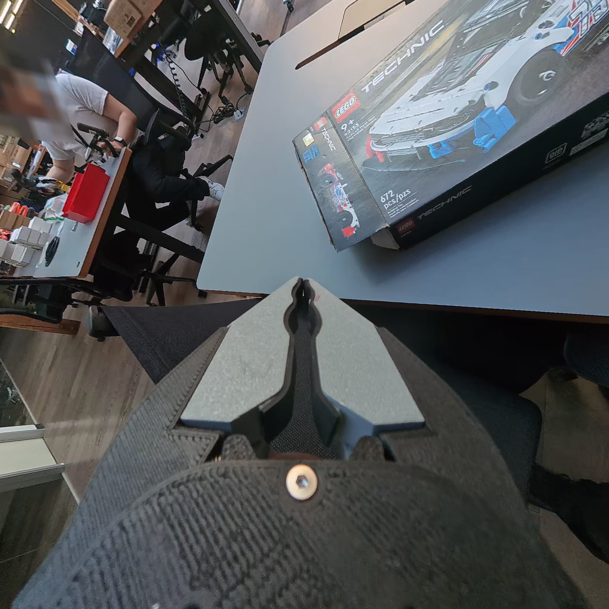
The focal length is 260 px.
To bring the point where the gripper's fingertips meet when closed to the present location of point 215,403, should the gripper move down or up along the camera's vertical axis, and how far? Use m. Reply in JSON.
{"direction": "down", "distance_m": 0.042}

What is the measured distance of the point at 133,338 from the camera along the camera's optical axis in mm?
279

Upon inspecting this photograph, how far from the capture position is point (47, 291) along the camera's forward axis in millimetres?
2280

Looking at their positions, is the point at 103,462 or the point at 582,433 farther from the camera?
the point at 582,433

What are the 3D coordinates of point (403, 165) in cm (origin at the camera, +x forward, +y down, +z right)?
(31.3, -17.1, 12.1)

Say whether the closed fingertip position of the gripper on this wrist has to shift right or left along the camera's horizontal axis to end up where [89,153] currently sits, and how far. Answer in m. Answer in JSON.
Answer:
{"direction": "left", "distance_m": 1.182}

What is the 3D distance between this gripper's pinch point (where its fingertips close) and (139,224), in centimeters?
174.9

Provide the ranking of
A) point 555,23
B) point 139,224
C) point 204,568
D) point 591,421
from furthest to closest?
point 139,224 → point 591,421 → point 555,23 → point 204,568

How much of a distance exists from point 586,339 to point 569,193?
18.1cm

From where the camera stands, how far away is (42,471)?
239.5 centimetres

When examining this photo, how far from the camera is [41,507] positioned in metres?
2.556

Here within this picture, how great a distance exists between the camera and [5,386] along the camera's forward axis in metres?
4.610

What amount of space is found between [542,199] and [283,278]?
363mm

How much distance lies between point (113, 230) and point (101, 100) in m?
0.716

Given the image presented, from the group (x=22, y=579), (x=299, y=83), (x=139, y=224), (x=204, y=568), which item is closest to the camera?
(x=204, y=568)

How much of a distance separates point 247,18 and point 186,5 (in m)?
0.929

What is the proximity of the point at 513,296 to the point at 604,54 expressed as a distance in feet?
0.732

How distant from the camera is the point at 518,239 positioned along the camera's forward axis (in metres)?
0.286

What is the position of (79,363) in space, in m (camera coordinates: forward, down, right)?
(3.021, 0.696, -2.664)

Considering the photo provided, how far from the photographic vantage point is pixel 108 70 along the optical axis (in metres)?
1.538

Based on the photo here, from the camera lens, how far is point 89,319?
0.310m

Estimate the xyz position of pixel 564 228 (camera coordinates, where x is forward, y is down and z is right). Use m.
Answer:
(0.266, -0.079, 0.271)

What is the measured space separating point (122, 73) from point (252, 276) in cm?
192.4

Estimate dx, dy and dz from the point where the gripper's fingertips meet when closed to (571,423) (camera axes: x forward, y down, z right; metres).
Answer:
(0.582, 0.358, 0.767)

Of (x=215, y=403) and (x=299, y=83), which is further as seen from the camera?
(x=299, y=83)

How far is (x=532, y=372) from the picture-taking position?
0.372m

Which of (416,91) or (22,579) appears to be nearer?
(416,91)
